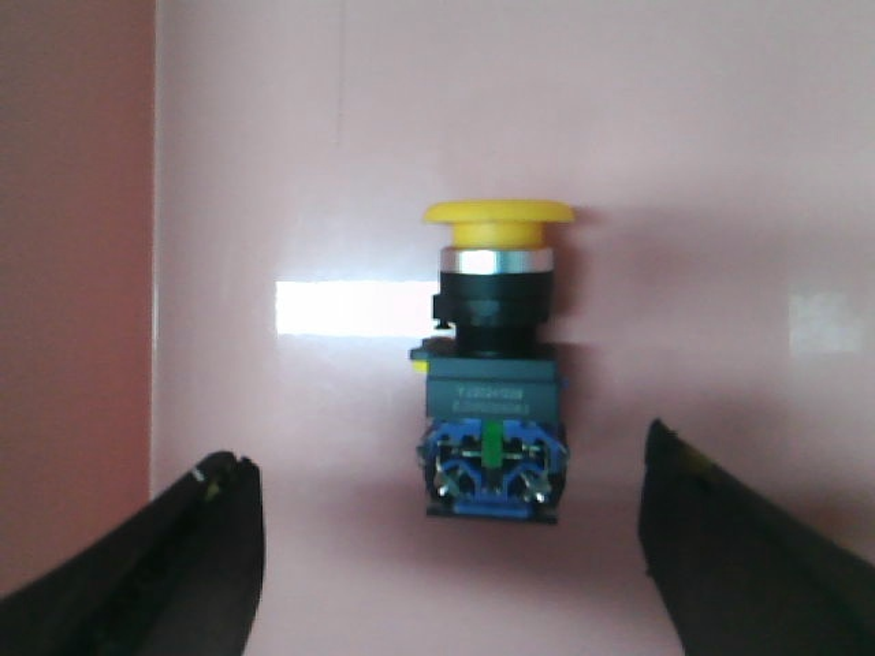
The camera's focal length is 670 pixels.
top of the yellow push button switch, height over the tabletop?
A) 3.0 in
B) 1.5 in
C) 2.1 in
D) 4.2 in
B)
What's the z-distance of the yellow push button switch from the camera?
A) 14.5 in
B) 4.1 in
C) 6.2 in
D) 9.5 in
C)
